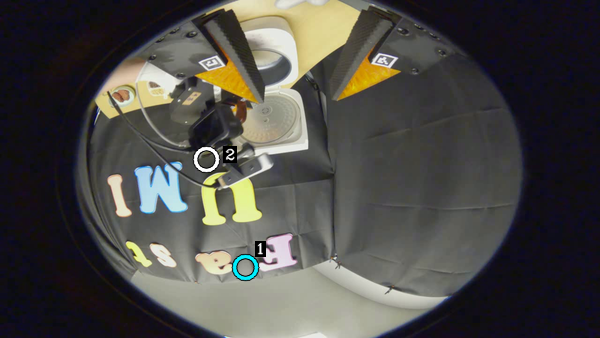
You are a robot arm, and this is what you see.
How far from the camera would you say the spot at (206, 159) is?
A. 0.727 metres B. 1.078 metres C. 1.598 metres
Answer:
A
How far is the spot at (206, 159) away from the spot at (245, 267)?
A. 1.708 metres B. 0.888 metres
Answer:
B
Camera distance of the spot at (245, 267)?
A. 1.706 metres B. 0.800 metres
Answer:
B
